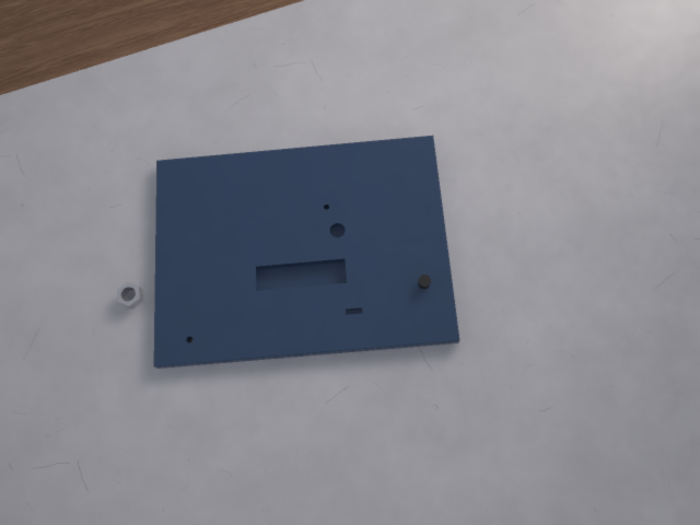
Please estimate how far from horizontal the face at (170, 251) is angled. approx. 0°
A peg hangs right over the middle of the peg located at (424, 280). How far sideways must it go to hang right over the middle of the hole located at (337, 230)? approx. 7.5 centimeters
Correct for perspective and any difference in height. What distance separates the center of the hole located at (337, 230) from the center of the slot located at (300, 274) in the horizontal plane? approx. 4.3 centimeters
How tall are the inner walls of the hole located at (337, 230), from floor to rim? approx. 0.6 centimeters
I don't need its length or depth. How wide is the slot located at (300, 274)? approx. 1.8 centimeters
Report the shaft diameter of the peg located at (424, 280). approx. 0.9 centimeters
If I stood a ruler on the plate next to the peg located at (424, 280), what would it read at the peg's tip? approx. 0.7 centimeters
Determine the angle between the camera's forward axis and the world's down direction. approx. 18°
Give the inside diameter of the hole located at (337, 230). approx. 1.1 centimeters
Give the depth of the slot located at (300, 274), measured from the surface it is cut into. approx. 0.8 centimeters
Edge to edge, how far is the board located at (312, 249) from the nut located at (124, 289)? approx. 1.1 centimeters
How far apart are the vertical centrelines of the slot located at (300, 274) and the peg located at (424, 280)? approx. 8.9 centimeters
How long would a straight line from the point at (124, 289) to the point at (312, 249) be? approx. 14.0 centimeters
